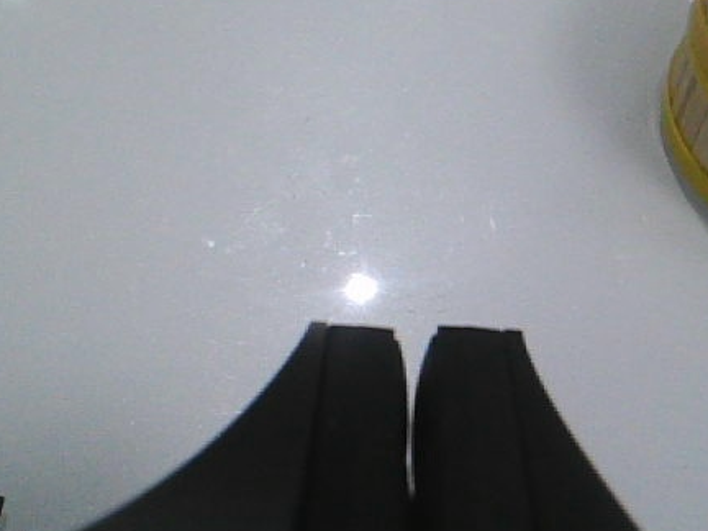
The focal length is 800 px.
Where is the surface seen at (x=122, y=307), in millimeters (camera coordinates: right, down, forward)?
(-108, 19, 389)

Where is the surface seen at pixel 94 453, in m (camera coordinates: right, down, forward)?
(-0.107, 0.077, 0.351)

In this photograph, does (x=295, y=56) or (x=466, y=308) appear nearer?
(x=466, y=308)

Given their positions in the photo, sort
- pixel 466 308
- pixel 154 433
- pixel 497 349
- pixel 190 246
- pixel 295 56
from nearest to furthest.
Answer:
pixel 497 349 → pixel 154 433 → pixel 466 308 → pixel 190 246 → pixel 295 56

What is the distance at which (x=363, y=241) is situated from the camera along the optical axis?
404 millimetres

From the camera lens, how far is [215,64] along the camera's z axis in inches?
18.89

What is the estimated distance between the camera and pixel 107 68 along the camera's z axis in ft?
1.580

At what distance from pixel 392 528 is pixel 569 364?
299mm

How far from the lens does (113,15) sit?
50.8cm

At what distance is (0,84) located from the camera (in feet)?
1.567

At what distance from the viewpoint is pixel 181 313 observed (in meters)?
0.386

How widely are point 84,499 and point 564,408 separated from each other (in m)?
0.201

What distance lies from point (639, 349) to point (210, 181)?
0.232 m

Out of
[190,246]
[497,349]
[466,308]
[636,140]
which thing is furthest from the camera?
[636,140]

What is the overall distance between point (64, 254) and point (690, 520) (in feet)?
1.008

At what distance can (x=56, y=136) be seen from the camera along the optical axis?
45.2 cm

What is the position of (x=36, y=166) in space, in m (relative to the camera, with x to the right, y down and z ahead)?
(-0.168, -0.053, 0.441)

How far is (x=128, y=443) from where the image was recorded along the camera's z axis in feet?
1.155

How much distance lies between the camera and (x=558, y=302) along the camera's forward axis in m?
0.381

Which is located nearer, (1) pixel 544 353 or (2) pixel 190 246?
(1) pixel 544 353

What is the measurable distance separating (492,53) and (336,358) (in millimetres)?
407

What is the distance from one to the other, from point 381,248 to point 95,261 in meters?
0.139

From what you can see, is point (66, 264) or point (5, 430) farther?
point (66, 264)
